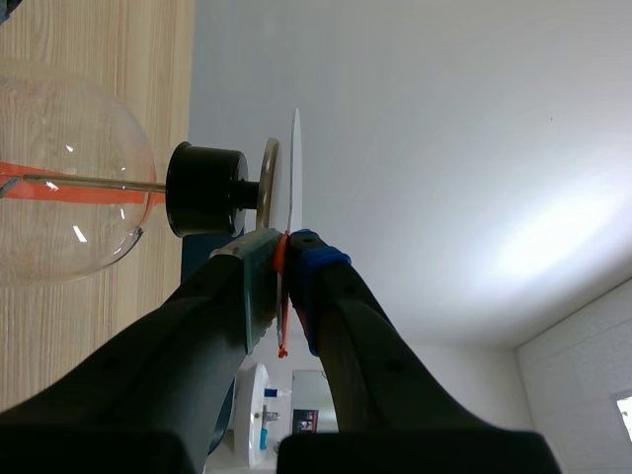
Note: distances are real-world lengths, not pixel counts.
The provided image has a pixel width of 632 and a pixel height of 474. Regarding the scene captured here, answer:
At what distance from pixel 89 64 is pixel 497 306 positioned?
2.386 meters

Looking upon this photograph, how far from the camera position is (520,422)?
257.6cm

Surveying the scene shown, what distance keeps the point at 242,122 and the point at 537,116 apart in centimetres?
91.5

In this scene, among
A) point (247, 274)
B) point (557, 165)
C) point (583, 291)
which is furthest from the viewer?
point (583, 291)

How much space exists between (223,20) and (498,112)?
2.714ft

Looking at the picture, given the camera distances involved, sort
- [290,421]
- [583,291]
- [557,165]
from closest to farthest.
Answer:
[557,165]
[583,291]
[290,421]

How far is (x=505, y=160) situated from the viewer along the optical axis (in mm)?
1330

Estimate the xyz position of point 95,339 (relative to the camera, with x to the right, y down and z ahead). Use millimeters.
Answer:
(-189, 87, 319)

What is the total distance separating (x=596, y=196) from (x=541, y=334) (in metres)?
1.431

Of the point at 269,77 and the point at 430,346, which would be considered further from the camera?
the point at 430,346

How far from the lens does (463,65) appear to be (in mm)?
1048

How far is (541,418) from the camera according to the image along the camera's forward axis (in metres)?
2.499

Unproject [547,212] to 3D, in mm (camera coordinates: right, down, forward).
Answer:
(913, -89, 1550)

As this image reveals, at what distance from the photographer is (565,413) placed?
2.300 metres

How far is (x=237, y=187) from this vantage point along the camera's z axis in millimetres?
150

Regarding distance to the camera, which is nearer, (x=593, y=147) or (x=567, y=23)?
(x=567, y=23)

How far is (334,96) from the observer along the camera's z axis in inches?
44.50

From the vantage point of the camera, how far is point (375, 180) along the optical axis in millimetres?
1428

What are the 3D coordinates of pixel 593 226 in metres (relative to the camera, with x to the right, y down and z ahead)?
(1.147, -0.035, 1.609)

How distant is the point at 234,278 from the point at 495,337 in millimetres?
2932

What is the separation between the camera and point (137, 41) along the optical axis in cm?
35.6

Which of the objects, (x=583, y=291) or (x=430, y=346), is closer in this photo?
(x=583, y=291)

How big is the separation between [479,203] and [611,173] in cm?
45.3
